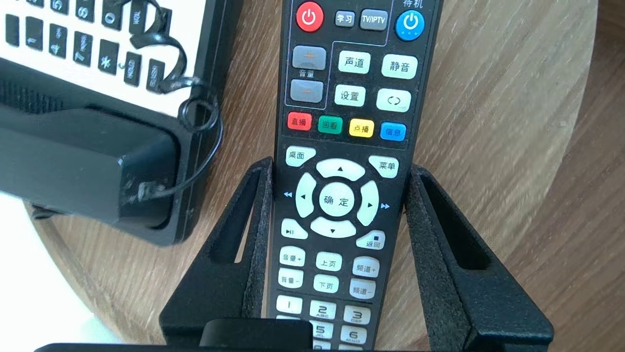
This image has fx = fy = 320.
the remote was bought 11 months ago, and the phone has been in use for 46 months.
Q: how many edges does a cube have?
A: 12 edges
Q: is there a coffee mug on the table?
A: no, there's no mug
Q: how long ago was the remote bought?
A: the remote was bought 11 months ago.
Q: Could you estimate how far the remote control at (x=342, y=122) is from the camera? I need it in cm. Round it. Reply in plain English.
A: In camera coordinates, the remote control at (x=342, y=122) has a depth of 11 cm.
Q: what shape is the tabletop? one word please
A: round
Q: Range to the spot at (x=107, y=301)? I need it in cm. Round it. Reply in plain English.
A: The range from the camera to the spot at (x=107, y=301) is 25 cm.
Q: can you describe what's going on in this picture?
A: a black remote with white and coloured buttons lies on a round wooden table, between the two black fingers of a gripper. part of a dark desk phone with a coiled cord is on the left. a brown wood surface shows past the table's edge on the right.
